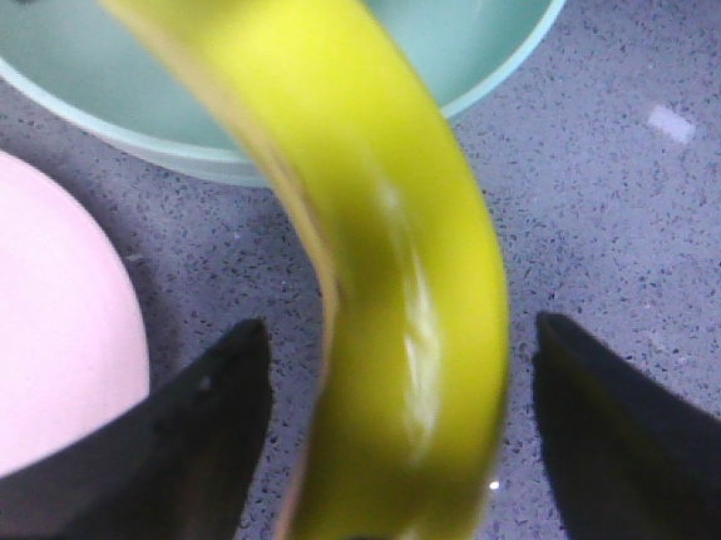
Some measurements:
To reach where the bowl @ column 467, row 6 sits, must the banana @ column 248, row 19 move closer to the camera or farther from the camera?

farther

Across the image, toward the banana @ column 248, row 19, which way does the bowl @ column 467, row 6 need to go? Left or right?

left

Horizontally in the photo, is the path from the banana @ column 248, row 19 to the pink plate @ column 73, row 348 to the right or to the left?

left

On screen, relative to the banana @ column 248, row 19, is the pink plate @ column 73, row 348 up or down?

down

